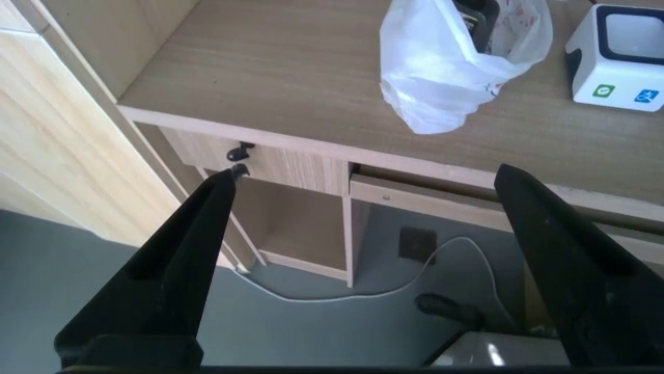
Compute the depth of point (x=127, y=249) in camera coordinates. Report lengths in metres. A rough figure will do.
Roughly 1.18 metres.
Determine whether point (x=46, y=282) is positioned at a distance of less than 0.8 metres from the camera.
No.
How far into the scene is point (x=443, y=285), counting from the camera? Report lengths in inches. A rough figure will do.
Roughly 39 inches.
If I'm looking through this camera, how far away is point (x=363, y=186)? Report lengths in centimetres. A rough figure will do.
Roughly 49 centimetres.
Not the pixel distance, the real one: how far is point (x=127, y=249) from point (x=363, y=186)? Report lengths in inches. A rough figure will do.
Roughly 41 inches.
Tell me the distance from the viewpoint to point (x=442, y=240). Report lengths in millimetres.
Roughly 1069 millimetres.
